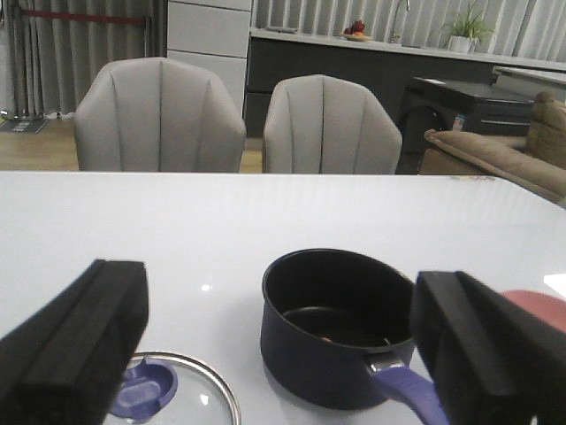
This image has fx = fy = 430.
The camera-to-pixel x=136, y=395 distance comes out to 0.350 m.
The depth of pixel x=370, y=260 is 0.505 m.
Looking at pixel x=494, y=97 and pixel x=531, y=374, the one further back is pixel x=494, y=97.
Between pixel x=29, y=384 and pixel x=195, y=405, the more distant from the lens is pixel x=195, y=405.
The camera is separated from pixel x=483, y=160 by 1.661 m.
